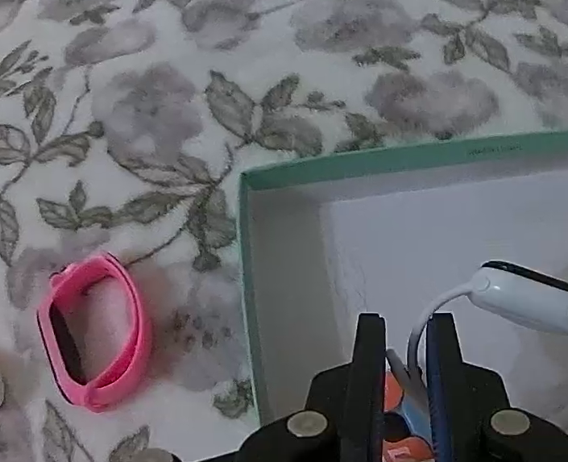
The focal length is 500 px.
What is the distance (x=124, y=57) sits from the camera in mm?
283

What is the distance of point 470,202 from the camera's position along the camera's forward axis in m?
0.215

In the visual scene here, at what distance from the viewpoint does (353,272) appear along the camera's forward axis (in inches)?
8.08

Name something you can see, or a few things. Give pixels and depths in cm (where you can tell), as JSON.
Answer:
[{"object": "floral bedspread", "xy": [94, 100], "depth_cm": 26.9}, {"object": "pink band", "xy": [94, 342]}, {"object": "white smartwatch", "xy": [541, 310], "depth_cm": 12.5}]

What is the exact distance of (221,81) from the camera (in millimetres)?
266

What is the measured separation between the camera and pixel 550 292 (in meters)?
0.126

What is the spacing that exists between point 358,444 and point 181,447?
0.428ft

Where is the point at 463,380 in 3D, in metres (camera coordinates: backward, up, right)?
(-0.090, -0.030, 0.034)

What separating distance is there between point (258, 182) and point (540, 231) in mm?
129

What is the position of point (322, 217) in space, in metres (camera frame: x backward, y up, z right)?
(-0.218, 0.006, 0.017)

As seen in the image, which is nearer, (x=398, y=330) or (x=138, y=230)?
(x=398, y=330)

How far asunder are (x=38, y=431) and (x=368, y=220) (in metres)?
0.178

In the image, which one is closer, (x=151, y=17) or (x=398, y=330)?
(x=398, y=330)

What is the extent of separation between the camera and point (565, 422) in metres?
0.165

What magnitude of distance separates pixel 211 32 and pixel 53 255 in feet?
0.524

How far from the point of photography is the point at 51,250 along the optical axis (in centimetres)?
22.7

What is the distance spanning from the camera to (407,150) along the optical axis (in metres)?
0.202
